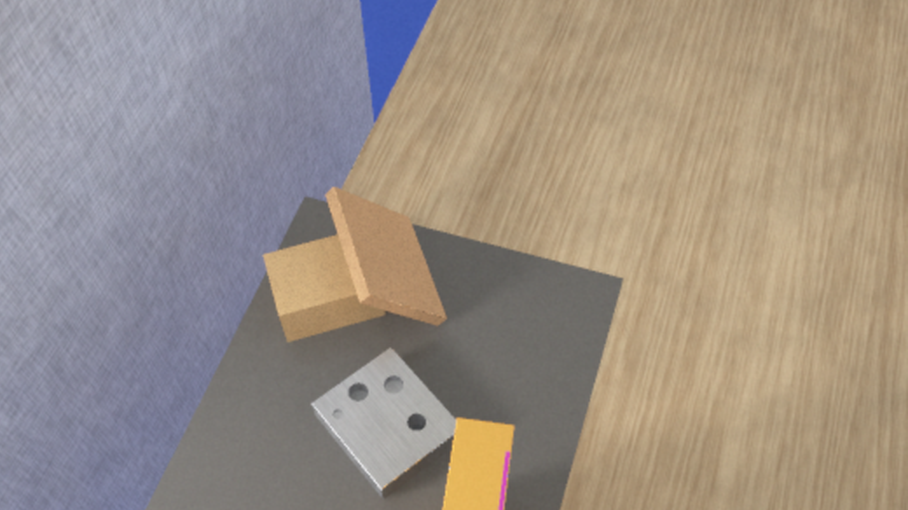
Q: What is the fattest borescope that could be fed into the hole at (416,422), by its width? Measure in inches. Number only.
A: 0.7
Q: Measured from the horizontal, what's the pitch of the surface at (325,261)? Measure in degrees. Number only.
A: 0
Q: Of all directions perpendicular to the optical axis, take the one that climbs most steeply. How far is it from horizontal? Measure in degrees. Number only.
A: 34
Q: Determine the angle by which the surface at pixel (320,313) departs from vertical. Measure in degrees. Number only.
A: 1
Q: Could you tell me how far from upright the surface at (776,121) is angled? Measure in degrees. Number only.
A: 90
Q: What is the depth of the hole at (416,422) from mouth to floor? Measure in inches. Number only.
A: 1.0
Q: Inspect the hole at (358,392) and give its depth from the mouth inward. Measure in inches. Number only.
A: 0.6
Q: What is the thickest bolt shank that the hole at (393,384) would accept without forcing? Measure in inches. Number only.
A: 0.7
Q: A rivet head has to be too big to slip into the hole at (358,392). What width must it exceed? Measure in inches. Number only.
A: 0.8
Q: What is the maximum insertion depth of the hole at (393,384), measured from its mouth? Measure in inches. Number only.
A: 0.4
